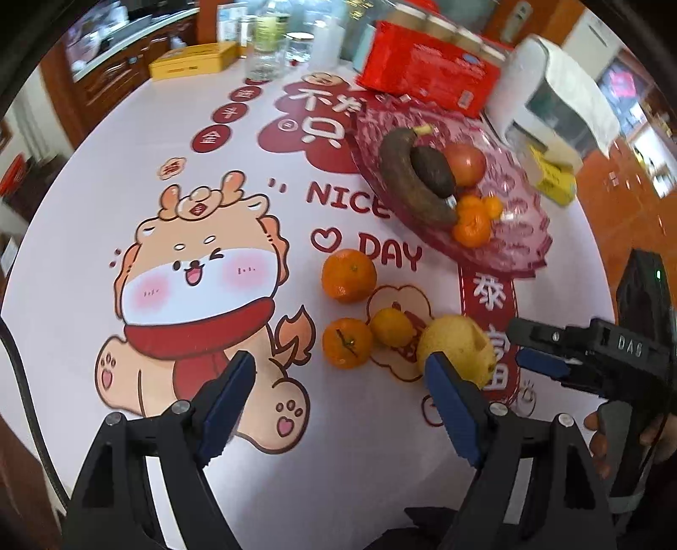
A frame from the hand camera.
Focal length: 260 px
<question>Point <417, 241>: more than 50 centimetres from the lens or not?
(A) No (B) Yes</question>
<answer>A</answer>
